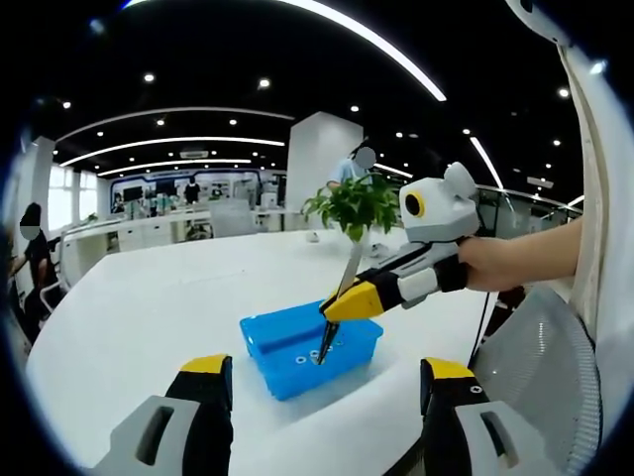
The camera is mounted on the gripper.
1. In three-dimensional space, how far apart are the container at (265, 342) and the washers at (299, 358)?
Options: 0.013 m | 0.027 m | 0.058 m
0.058 m
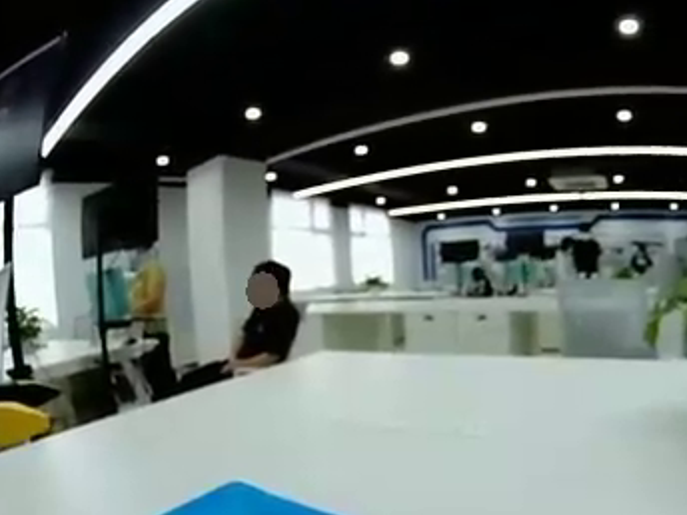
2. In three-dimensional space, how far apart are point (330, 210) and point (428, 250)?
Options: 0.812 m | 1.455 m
1.455 m
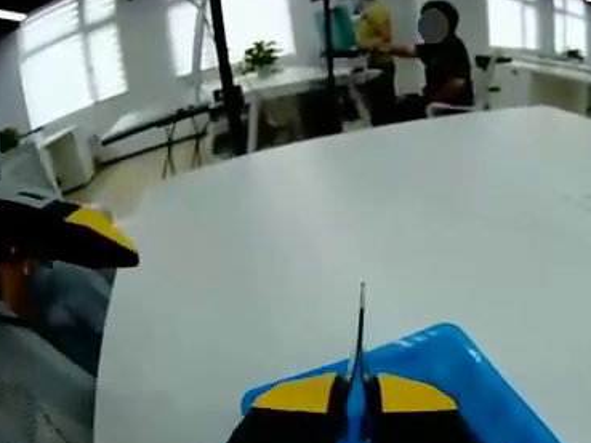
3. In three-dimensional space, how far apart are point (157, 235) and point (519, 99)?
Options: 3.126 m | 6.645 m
3.126 m
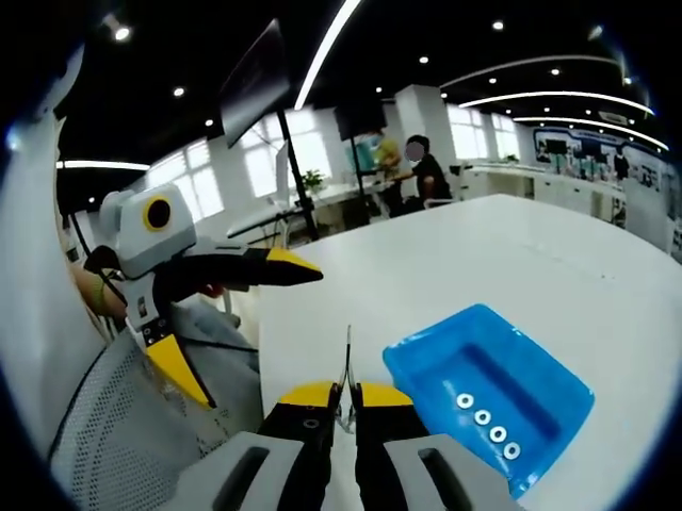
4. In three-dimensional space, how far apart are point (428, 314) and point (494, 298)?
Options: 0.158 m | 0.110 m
0.110 m
